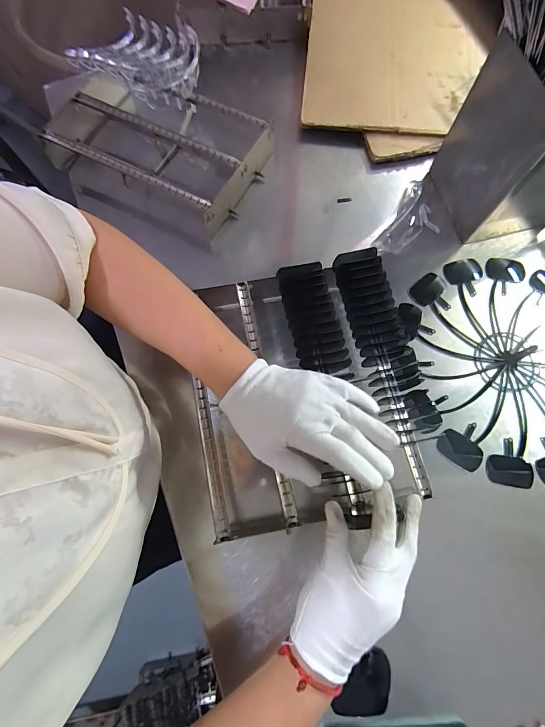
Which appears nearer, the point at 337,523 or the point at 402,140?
the point at 337,523

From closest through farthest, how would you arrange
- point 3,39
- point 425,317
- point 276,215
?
point 425,317, point 276,215, point 3,39

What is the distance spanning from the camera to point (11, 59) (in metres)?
1.107

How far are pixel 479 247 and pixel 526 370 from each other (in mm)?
210

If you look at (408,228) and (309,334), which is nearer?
(309,334)

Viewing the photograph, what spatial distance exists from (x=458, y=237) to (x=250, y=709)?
63.5 cm

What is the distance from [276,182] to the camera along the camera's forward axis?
0.573 m

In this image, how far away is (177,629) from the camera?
43.62 inches

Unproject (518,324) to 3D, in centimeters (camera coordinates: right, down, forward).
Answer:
(36.6, -5.9, 49.5)

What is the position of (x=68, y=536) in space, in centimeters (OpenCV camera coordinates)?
(-14.1, 12.0, 23.0)

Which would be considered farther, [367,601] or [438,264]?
[438,264]

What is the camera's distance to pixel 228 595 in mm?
493

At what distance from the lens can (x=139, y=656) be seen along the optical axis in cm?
106.3

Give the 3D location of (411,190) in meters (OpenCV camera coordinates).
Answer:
(0.235, -0.291, 0.562)

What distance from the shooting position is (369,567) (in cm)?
27.9

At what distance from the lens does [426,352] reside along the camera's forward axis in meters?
0.478

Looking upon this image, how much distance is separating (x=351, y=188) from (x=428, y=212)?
13.2 cm

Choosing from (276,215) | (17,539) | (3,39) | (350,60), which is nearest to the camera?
(17,539)

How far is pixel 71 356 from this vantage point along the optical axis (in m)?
0.264

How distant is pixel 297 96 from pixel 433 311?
0.475 m

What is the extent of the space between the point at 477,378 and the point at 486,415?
5.3cm

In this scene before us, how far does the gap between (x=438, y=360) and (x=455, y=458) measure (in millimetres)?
134

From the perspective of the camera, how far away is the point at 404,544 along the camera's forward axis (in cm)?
30.2
